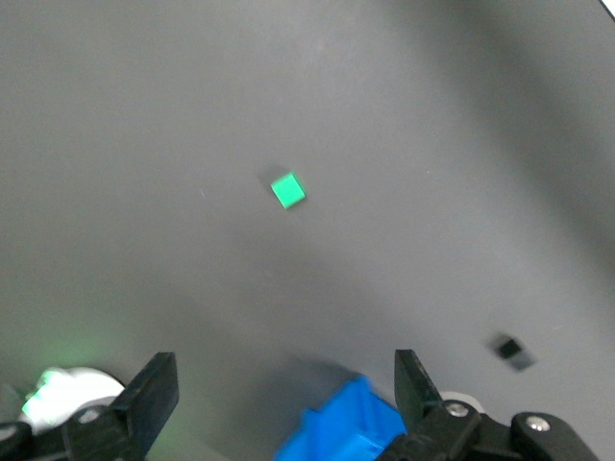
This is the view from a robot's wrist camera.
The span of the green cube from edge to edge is 4.0 cm.
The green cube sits 55.4 cm from the camera.
